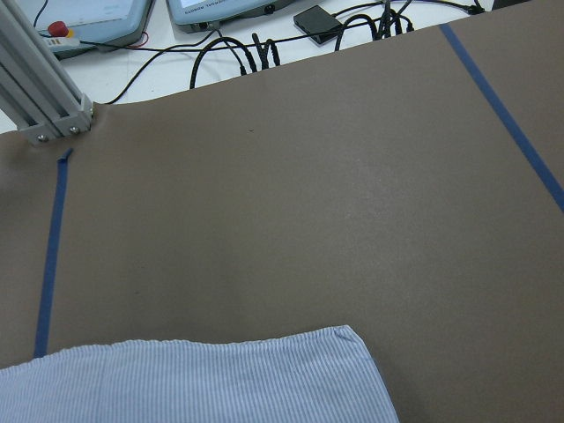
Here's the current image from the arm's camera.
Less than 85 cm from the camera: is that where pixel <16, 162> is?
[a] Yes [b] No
a
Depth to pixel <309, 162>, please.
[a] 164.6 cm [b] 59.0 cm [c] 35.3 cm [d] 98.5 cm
c
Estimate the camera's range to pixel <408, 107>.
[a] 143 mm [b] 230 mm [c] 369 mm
c
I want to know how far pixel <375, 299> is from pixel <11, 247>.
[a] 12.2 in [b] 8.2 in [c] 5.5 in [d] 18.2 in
a
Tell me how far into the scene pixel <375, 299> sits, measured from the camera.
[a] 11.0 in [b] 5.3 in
a
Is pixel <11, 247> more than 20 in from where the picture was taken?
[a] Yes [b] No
b
